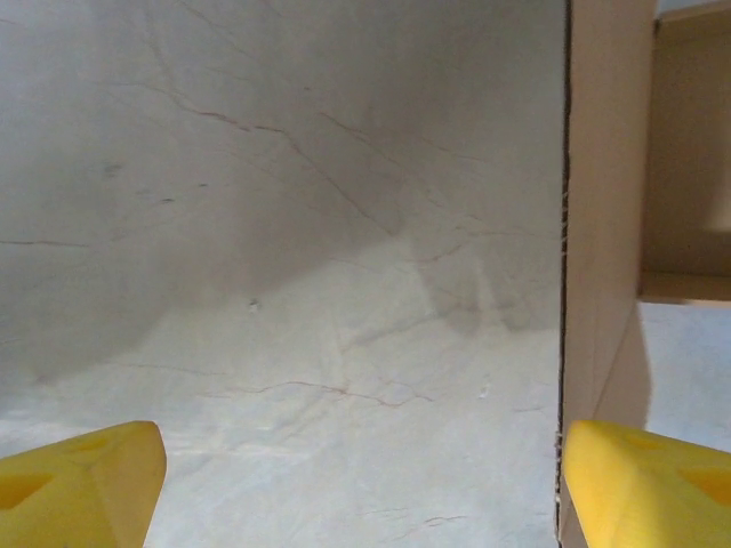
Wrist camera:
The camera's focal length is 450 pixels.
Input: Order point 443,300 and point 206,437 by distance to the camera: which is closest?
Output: point 206,437
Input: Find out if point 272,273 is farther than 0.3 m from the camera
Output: no
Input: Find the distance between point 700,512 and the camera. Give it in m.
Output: about 0.06 m
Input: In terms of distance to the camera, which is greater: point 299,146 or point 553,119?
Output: point 553,119
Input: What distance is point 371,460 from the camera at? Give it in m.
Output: about 0.20 m
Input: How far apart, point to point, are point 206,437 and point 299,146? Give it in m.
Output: about 0.11 m
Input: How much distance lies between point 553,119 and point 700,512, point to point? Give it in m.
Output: about 0.21 m
